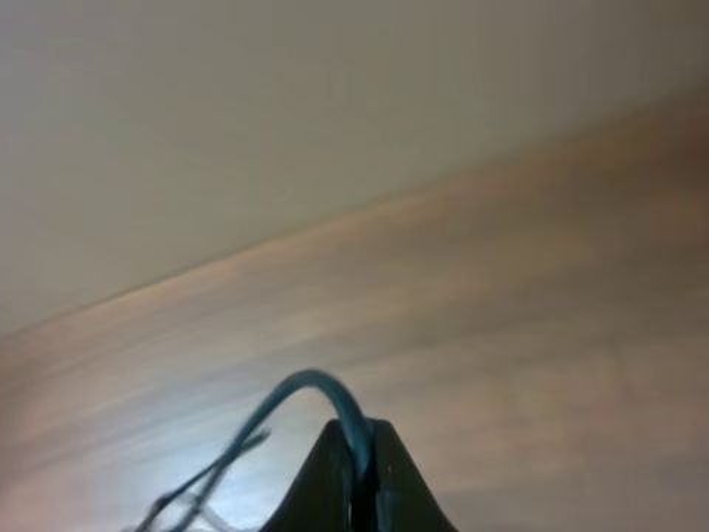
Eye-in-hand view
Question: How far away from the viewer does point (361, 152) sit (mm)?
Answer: 609 mm

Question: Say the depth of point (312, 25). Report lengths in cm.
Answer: 47.8 cm

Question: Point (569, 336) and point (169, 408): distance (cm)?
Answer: 49.7 cm

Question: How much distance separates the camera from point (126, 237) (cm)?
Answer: 68.4 cm

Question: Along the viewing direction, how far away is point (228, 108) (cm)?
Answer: 54.3 cm

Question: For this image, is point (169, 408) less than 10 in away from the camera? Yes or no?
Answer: no

